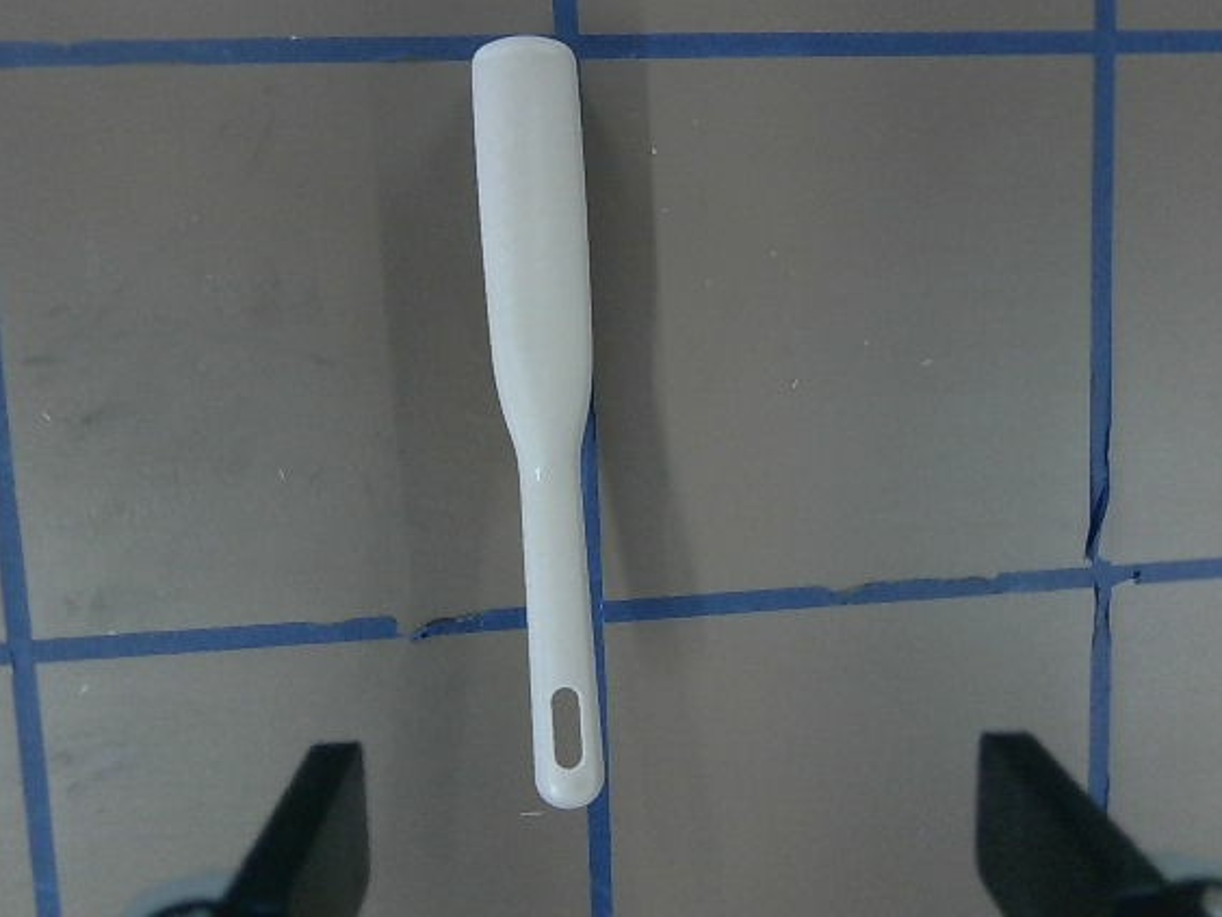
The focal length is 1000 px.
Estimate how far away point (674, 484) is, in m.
0.44
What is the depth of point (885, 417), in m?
0.44
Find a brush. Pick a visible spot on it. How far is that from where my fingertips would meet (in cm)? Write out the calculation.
Where the fingertips would meet: at (668, 766), depth: about 16.0 cm
Brush: at (544, 417), depth: about 37.1 cm
Ahead = object depth - fingertip depth = 37.1 - 16.0 = 21.1 cm
Right of the fingertips: about -3.1 cm
Down from the fingertips: about -5.0 cm
Total distance = sqrt(ahead^2 + right^2 + down^2) = sqrt(21.1^2 + (-3.1)^2 + (-5.0)^2) = 21.9 cm
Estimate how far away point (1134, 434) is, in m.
0.46
